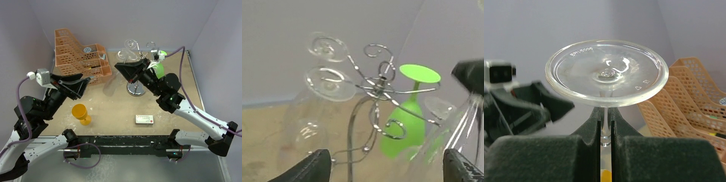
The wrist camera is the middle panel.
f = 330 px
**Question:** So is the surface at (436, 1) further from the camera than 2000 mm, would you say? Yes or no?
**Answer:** No.

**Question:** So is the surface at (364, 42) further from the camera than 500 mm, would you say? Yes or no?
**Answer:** Yes.

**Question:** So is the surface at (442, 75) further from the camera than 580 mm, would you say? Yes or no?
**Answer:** Yes.

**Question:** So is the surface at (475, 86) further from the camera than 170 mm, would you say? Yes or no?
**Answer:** Yes.

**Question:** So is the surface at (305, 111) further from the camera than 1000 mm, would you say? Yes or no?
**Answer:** No.

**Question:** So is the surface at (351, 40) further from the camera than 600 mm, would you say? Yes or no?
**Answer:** Yes.

